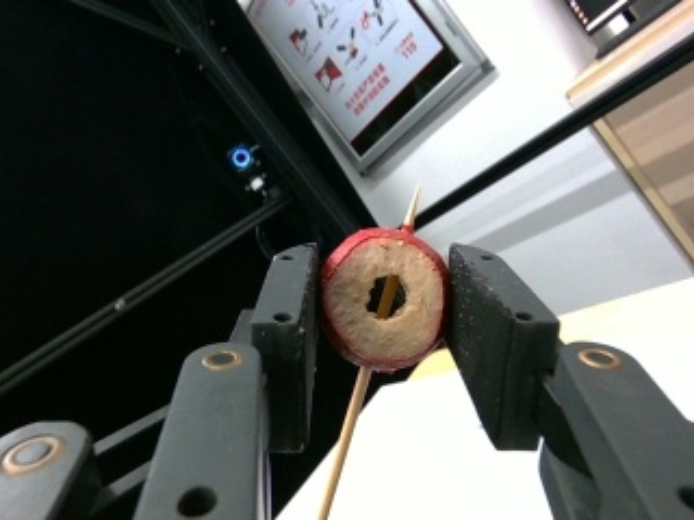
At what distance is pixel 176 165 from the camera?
4.887 ft

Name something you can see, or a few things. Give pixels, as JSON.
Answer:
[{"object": "cored fruit", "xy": [384, 297]}]

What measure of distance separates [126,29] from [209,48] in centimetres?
25.4

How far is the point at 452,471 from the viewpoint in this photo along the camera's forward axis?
38.4cm

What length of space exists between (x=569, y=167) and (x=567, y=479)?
1.563 metres

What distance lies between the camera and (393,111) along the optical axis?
5.515 feet

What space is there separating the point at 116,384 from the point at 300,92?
125.8cm

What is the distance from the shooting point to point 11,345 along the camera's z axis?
3.584 feet

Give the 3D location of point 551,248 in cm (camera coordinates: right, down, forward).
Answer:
(69.5, -4.1, 159.5)

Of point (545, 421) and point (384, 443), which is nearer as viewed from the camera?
point (545, 421)

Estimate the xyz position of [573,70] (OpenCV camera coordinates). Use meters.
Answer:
(0.696, -0.583, 1.438)

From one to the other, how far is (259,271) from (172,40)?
0.820 m

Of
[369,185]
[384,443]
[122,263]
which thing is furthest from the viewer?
[369,185]

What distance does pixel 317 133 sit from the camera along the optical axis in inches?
68.09

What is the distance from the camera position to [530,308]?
0.250 feet

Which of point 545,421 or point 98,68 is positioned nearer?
point 545,421

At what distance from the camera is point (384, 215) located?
1901 mm

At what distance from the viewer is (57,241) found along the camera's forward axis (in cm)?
121.8
